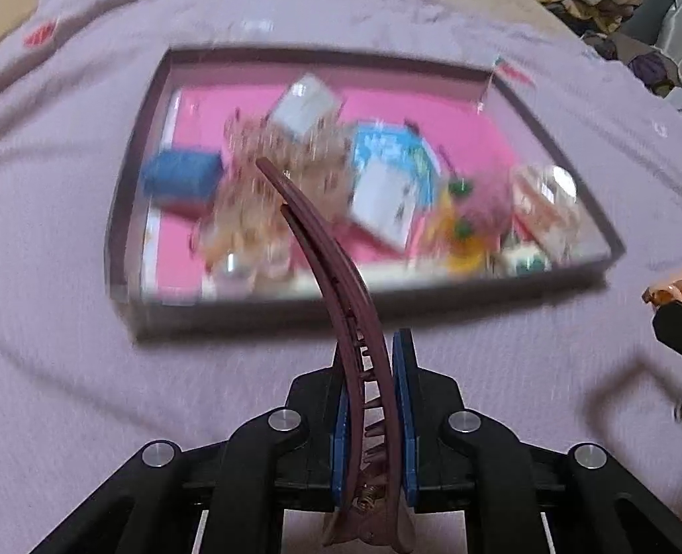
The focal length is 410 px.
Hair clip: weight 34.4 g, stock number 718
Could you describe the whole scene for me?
A black gripper with blue pads holds a long maroon hair clip upright in the foreground. Behind it, a shallow box with a pink lining holds a jumble of small, blurry, colorful items. Everything is set over a pale lilac cloth, with some dark crumpled things in the far corner.
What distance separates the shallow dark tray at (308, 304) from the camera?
approx. 7.0 inches
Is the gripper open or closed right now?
Closed on an item
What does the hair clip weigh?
34.4 g
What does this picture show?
A gripper holds a maroon hair clip in front of a box of assorted small items on a light purple cloth.
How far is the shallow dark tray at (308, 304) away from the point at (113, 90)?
approx. 9.6 inches
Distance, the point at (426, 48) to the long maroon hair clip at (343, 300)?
approx. 16.8 inches
